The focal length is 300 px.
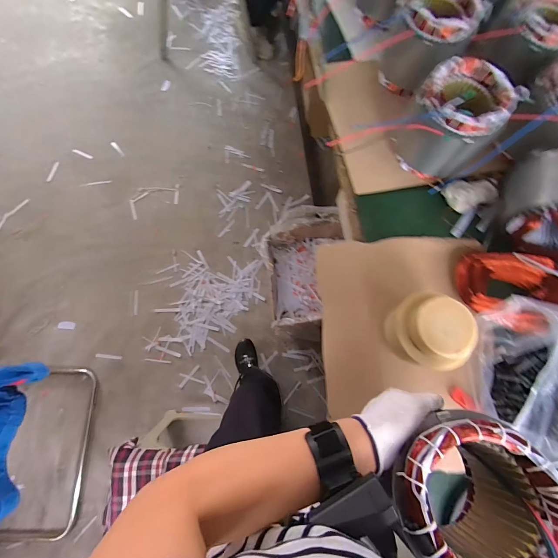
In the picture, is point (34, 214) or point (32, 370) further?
point (34, 214)

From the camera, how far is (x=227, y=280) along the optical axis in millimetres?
1409

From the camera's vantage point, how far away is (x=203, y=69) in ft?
5.997

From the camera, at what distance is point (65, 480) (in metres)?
1.208

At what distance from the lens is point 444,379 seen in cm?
54.0

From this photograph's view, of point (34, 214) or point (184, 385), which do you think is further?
point (34, 214)

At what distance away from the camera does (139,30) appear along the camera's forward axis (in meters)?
1.937

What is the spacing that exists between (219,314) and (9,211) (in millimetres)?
1222

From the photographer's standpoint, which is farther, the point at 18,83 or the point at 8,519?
the point at 18,83

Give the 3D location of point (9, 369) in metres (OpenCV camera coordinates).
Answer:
(-0.738, 0.248, 0.831)

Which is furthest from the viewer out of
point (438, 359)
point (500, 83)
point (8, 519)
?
point (8, 519)

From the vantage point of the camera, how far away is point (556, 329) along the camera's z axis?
1.433 ft

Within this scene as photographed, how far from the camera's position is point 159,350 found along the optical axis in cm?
133.0

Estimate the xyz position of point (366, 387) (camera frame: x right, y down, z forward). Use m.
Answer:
(0.167, 0.206, 0.575)

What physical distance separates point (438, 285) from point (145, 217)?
1.397 meters

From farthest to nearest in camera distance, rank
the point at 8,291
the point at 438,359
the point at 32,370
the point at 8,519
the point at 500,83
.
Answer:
the point at 8,291 > the point at 8,519 > the point at 32,370 > the point at 500,83 > the point at 438,359

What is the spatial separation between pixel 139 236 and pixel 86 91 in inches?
40.35

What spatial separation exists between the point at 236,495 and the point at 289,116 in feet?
5.870

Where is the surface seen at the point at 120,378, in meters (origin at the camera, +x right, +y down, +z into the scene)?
(-0.678, 0.425, 1.299)

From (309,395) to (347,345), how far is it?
2.470ft

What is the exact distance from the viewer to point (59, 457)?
1.225 metres

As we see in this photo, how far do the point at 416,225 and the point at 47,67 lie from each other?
7.813 feet

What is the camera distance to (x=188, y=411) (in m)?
1.218
